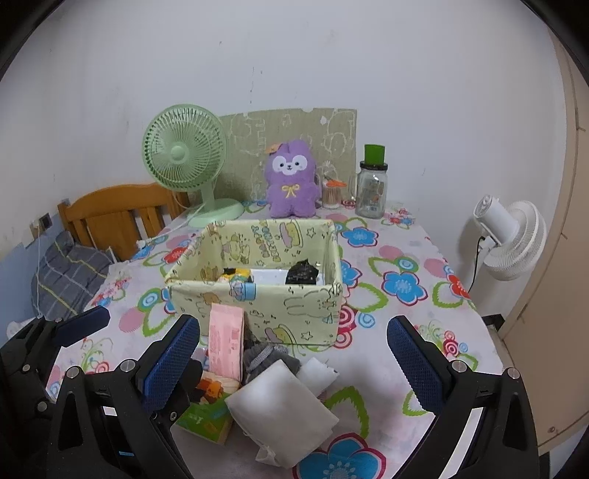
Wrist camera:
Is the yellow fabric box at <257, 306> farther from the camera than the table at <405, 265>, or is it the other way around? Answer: The table.
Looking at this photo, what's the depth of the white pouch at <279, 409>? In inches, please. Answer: 6in.
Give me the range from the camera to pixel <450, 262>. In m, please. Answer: 0.75m.
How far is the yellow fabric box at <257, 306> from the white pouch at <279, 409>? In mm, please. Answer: 104mm.
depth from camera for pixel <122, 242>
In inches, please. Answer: 32in.
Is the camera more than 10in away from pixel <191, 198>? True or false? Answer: True.
